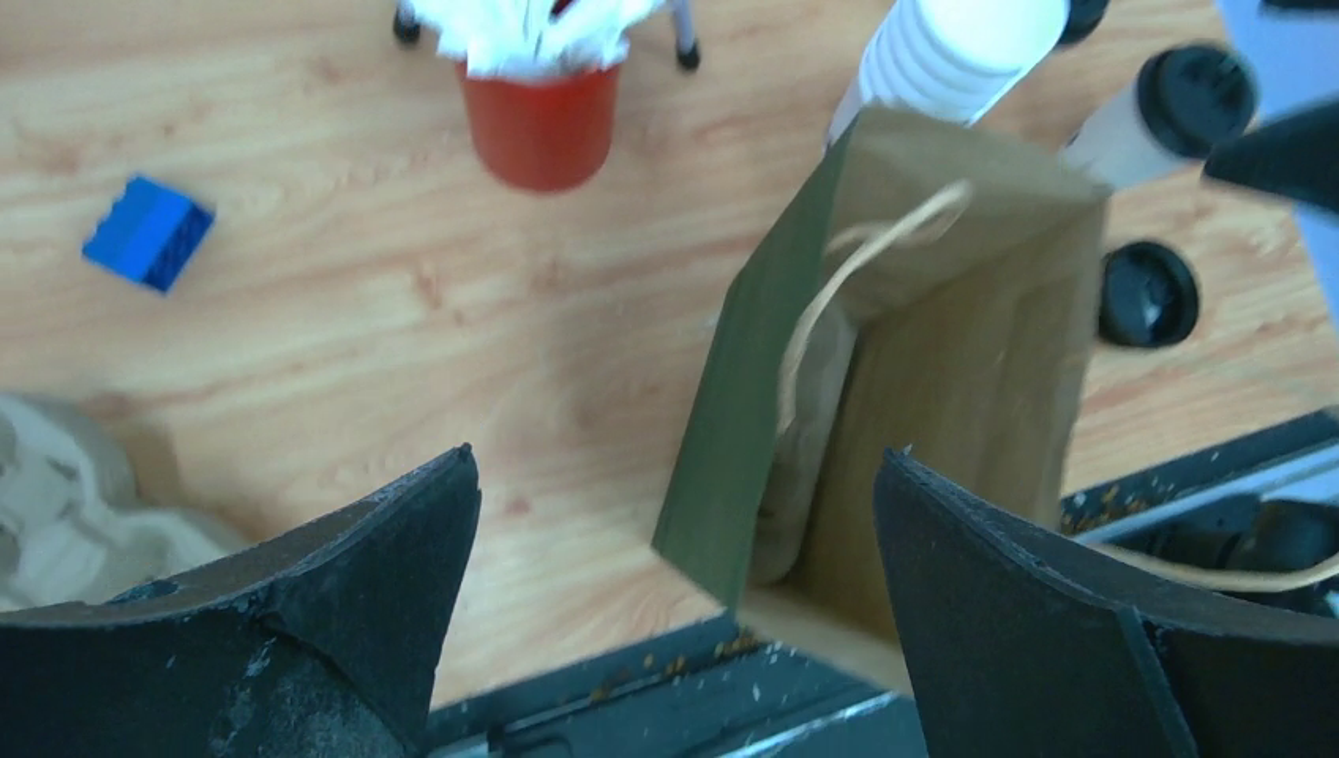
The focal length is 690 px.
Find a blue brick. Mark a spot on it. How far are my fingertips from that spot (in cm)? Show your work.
Where the fingertips would meet: at (675, 465), depth: about 14.9 cm
Blue brick: at (146, 237), depth: about 43.5 cm
Forward = object depth - fingertip depth = 43.5 - 14.9 = 28.6 cm
Right of the fingertips: about -34.4 cm
Down from the fingertips: about -11.3 cm
Straight-line distance = sqrt(forward^2 + right^2 + down^2) = sqrt(28.6^2 + (-34.4)^2 + (-11.3)^2) = 46.1 cm
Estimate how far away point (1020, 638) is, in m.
0.09
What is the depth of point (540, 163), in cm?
46.8
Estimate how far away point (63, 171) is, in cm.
46.2
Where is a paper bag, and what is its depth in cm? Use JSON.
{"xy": [908, 324], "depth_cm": 43.8}
